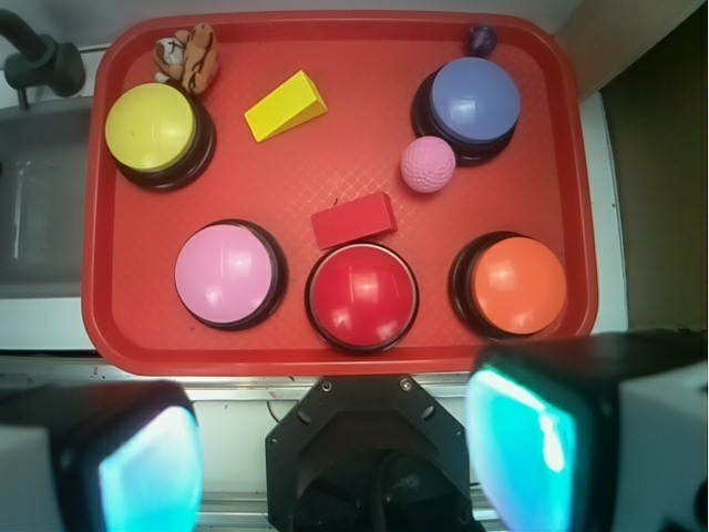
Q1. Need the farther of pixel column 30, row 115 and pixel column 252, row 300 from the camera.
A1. Pixel column 30, row 115.

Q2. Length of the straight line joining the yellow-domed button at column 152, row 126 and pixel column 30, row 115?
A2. 16.0 cm.

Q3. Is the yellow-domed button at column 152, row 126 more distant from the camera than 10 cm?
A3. Yes.

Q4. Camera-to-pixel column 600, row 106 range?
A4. 31.9 cm.

